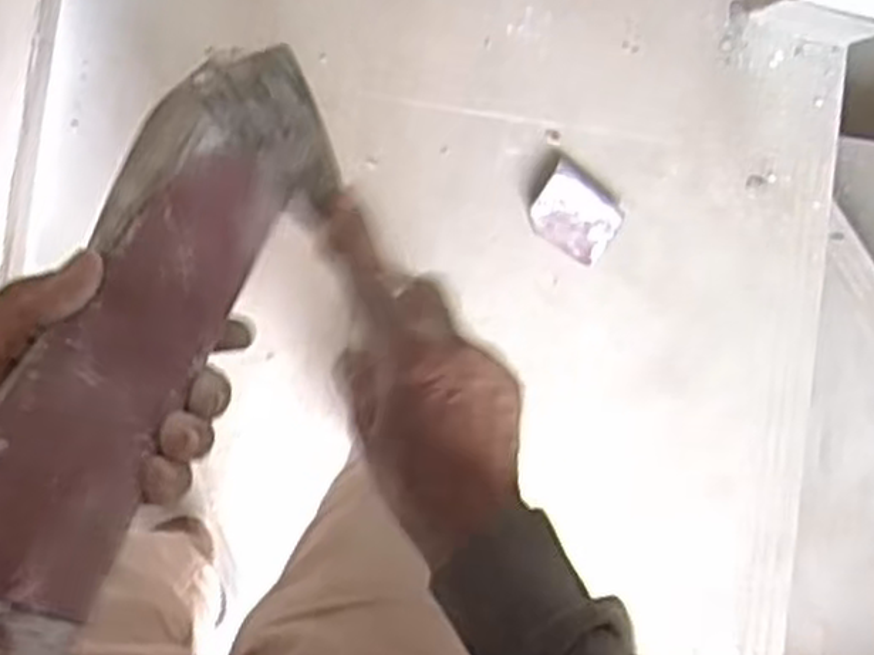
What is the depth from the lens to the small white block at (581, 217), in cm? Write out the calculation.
Edges: (541, 187), (614, 238)
Real size across the view ≈ 10.4 cm
Size in the image = √((614 − 541)² + (238 − 187)²) = 89 px
Focal length ≈ 1030 px
Distance = focal length × real size / size in the image = 1030 × 10.4 / 89 = 120.4 cm
